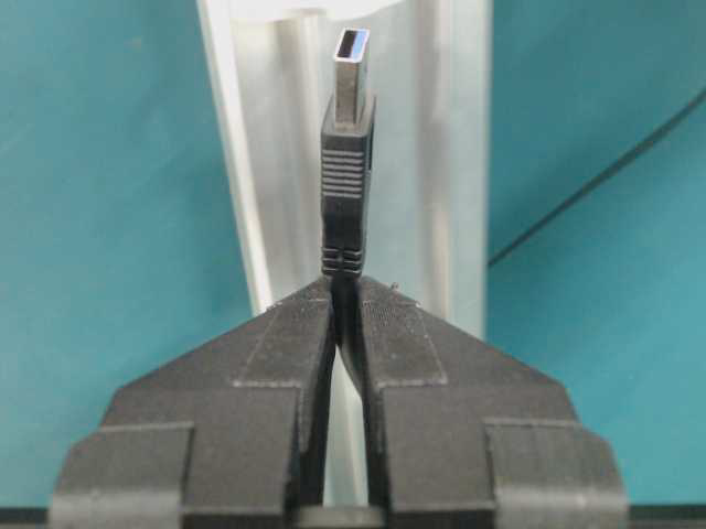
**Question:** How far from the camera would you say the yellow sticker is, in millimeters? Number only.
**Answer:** Not visible

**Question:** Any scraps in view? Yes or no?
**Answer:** No

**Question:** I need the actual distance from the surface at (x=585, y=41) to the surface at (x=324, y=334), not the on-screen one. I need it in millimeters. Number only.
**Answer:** 130

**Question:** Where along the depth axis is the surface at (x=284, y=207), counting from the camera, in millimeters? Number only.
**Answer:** 190

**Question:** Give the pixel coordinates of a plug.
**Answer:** (x=344, y=187)

